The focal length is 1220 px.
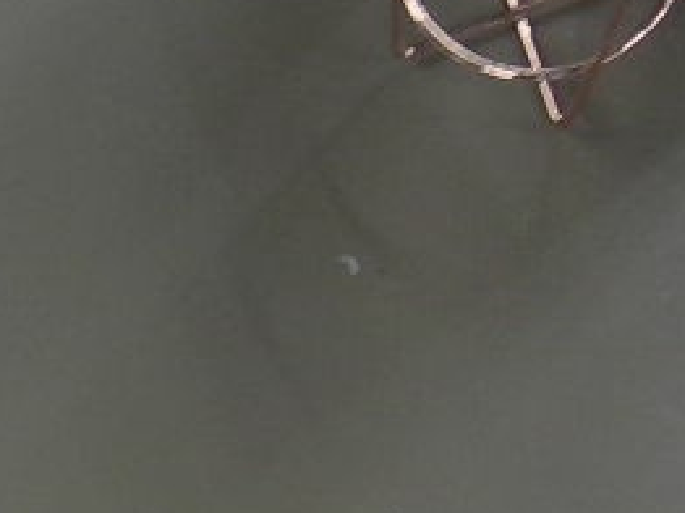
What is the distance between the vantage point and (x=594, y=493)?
0.357m

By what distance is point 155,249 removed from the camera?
38.2 centimetres

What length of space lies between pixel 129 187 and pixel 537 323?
13.4 cm

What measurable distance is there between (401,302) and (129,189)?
0.094 metres

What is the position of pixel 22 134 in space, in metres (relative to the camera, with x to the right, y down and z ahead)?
(-0.104, -0.039, 0.393)

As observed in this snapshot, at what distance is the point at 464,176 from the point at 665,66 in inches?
2.69

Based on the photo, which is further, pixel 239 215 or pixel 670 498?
pixel 239 215

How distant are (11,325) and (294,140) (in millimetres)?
107

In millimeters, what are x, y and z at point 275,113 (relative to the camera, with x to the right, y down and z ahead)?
(-21, -45, 390)

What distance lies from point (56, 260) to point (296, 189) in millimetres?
80

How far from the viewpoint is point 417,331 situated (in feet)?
1.216

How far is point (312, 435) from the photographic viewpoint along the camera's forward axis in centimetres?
36.5

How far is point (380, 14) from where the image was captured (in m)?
0.395

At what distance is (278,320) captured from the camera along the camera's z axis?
374 millimetres

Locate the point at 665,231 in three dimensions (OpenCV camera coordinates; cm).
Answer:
(9.5, -0.7, 37.3)

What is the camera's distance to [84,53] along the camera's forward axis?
39.8 centimetres

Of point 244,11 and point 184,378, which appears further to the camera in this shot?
point 244,11

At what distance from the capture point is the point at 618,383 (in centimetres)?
36.4

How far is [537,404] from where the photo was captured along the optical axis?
1.193 ft

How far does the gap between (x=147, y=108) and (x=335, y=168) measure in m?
0.064
